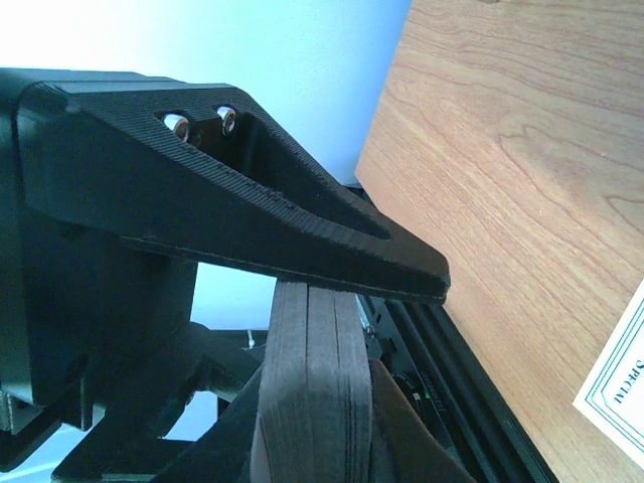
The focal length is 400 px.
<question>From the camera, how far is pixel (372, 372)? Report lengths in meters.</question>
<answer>0.083</answer>
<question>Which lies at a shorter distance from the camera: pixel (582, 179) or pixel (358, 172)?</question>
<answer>pixel (582, 179)</answer>
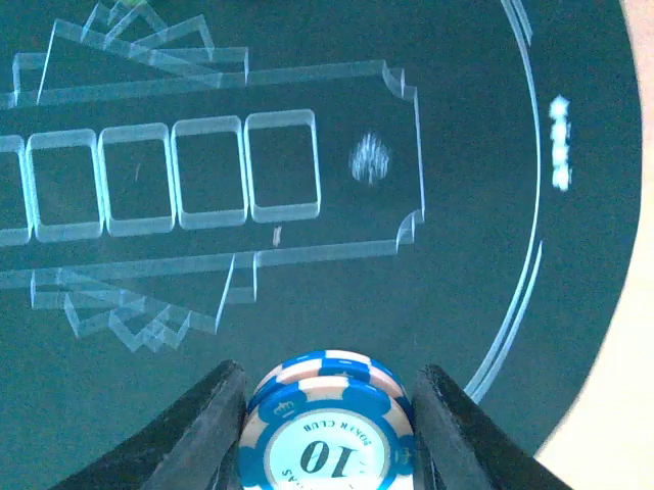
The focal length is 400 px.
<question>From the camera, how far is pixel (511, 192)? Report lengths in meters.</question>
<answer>0.193</answer>
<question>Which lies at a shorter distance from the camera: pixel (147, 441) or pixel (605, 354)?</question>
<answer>pixel (147, 441)</answer>
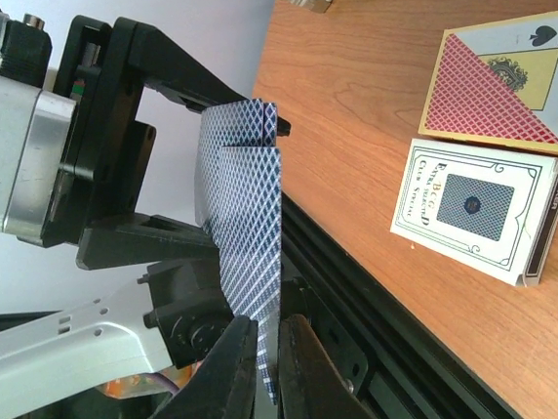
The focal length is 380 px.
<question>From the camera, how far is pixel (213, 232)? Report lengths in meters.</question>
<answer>0.183</answer>
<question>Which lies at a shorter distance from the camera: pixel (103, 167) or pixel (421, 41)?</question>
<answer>pixel (103, 167)</answer>
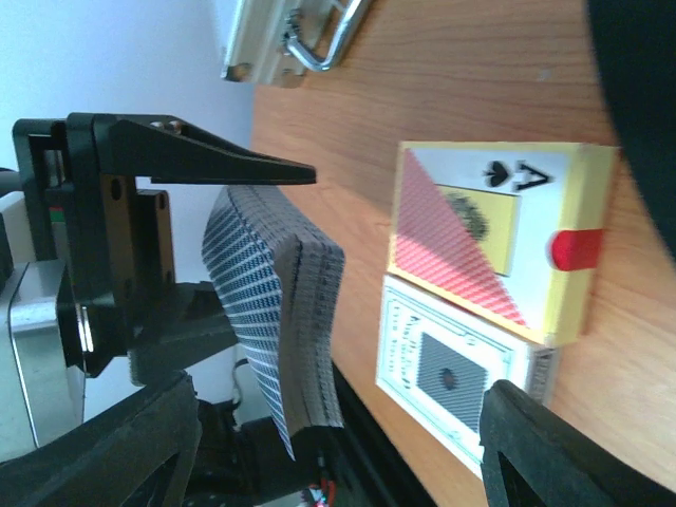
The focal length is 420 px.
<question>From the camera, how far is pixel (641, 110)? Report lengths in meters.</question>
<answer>0.121</answer>
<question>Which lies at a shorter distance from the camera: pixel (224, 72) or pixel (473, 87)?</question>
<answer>pixel (473, 87)</answer>
